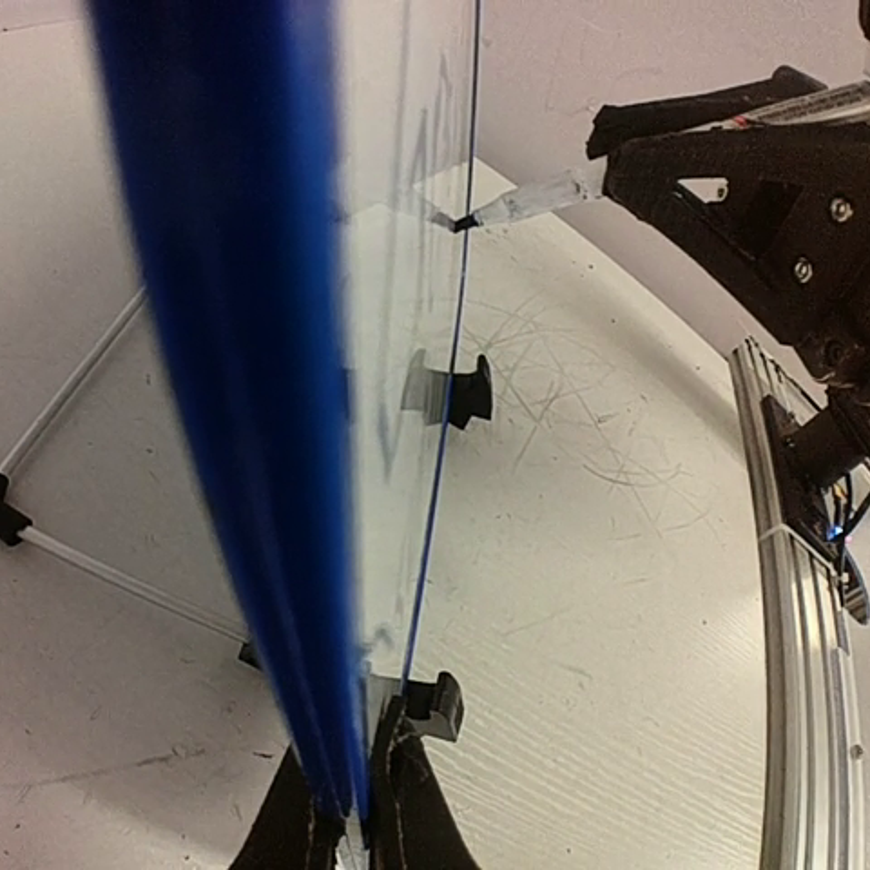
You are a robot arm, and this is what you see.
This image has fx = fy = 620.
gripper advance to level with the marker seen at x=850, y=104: 7.3 cm.
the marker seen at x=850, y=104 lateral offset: Right 12.8 cm.
